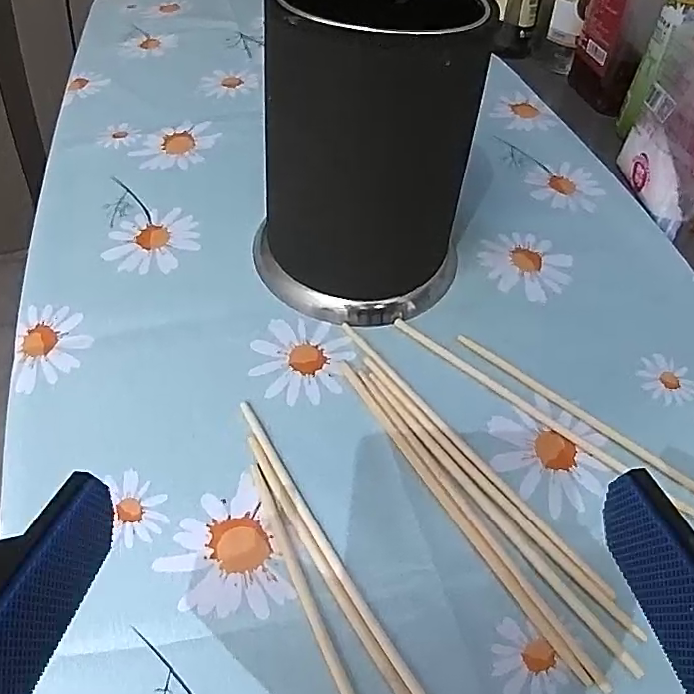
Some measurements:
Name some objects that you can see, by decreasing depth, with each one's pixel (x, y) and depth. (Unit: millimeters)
1. wooden chopstick: [539, 530], 257 mm
2. wooden chopstick: [520, 589], 238 mm

